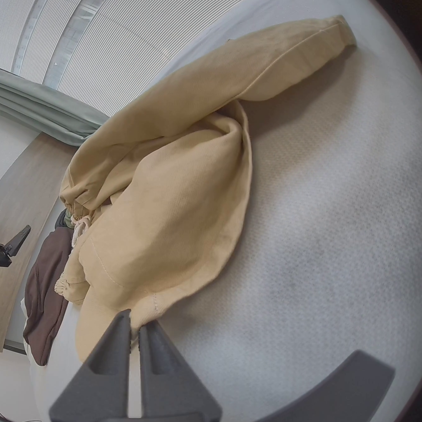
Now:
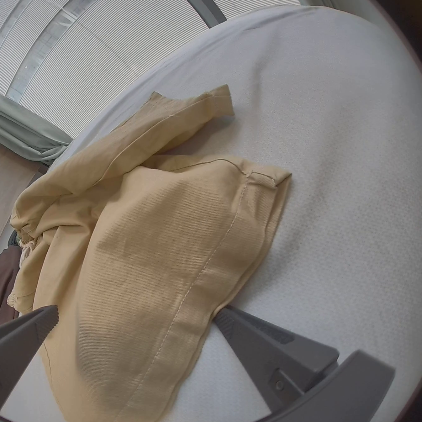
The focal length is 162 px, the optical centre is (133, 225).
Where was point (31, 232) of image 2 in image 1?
[88, 203]
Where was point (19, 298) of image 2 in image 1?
[72, 285]
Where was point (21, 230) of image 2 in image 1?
[73, 203]
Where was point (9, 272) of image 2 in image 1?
[57, 255]
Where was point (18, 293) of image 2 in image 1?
[70, 278]
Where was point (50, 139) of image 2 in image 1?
[93, 123]
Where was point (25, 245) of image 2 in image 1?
[78, 222]
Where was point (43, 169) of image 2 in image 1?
hidden
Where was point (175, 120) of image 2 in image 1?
moved
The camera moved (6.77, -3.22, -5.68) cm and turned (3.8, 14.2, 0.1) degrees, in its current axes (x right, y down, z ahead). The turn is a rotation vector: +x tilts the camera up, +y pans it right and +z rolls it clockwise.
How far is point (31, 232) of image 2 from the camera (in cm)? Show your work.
In image 1: (88, 203)
Lens distortion: too large to triangulate
Depth ≈ 26.7 cm
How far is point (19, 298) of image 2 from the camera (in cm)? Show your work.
In image 1: (72, 285)
Lens distortion: too large to triangulate
Depth ≈ 22.6 cm
